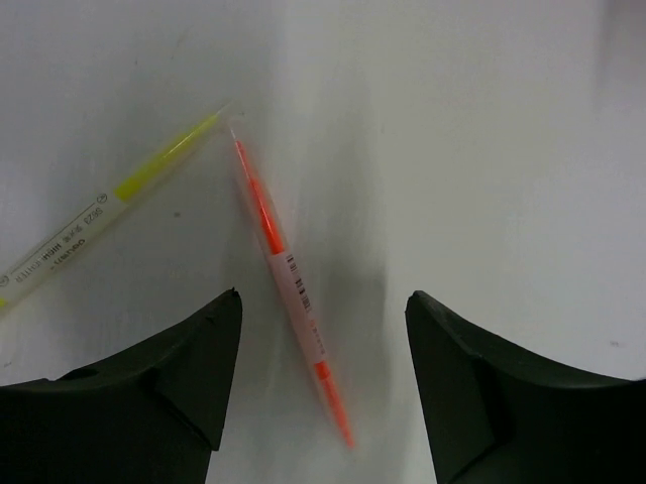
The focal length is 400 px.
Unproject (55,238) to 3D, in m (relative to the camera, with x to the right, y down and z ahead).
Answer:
(-0.096, -0.003, 0.137)

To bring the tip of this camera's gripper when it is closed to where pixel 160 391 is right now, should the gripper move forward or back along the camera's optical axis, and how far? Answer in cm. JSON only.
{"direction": "back", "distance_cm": 7.1}

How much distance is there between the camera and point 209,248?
6.03 inches

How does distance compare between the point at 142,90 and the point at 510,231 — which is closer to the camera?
the point at 142,90

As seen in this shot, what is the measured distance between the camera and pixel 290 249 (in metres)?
0.163

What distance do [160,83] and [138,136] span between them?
0.021 m

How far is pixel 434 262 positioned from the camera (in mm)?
184

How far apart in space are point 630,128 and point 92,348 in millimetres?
282

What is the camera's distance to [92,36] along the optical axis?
0.446ft

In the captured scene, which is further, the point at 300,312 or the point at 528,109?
the point at 528,109

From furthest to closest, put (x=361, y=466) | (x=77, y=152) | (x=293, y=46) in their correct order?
(x=361, y=466), (x=293, y=46), (x=77, y=152)

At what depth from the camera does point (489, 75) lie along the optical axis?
0.186 metres

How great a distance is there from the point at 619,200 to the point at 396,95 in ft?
0.476

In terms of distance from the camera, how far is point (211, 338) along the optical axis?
0.111 m

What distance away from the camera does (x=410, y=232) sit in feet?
0.588

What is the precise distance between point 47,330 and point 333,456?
0.125 meters

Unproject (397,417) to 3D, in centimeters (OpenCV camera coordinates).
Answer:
(3.1, 8.0, 18.4)

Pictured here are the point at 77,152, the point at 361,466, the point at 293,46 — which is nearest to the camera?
the point at 77,152

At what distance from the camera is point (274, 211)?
160 mm

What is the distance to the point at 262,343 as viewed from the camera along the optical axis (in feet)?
0.532

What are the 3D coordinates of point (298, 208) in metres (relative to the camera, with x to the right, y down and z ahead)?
(-0.013, -0.016, 0.163)

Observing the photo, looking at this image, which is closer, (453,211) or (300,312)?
(300,312)

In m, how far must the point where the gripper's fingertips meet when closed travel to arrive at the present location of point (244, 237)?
0.041

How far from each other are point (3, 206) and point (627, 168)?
0.950ft

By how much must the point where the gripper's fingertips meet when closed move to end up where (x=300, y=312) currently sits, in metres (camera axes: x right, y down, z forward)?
(-0.010, 0.005, 0.016)

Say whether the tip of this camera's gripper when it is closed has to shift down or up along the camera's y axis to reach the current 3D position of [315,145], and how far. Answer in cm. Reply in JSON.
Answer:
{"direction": "up", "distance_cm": 6.3}

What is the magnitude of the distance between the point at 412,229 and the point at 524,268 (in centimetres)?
6.8
